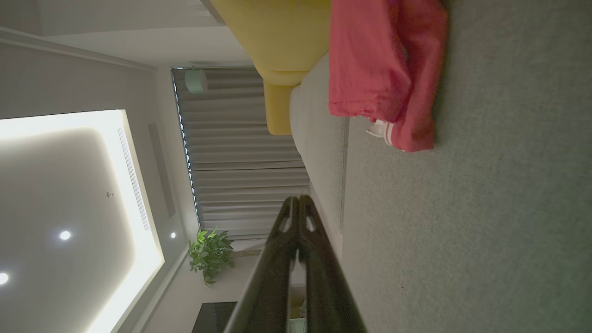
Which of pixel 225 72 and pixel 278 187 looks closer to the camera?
pixel 225 72

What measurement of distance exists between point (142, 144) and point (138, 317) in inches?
87.37

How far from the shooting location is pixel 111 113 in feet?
8.161

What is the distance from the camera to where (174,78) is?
333.5 centimetres

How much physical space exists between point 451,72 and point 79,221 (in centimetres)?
315.5

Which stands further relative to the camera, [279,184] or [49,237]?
[279,184]

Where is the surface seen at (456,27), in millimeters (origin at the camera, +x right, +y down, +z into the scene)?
(98, -97, 134)

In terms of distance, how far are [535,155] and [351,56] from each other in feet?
0.495

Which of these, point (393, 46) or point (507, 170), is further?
point (393, 46)

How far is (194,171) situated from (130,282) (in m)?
1.819

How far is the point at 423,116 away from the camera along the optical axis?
0.151m

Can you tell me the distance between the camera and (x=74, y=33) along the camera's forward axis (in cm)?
147.9

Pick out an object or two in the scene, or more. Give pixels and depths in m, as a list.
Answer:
- red garment (384, 70): 0.173 m

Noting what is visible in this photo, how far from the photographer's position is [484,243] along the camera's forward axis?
12.4 cm

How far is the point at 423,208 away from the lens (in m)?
0.173

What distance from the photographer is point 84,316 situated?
2.219 metres

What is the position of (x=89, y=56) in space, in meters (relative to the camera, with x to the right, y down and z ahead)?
(-1.918, -1.191, 2.010)

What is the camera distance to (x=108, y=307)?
2.564 m
